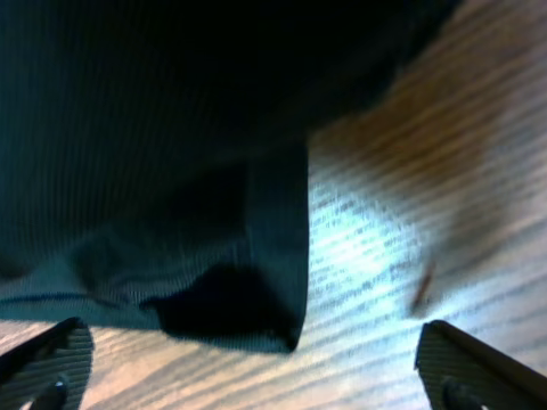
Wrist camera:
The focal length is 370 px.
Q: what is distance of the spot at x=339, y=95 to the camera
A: 72 mm
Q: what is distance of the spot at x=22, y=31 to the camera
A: 68 mm
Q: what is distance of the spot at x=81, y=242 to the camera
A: 91 mm
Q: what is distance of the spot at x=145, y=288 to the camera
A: 98 mm
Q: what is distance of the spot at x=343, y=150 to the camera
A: 81 mm
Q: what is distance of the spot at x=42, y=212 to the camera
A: 87 mm
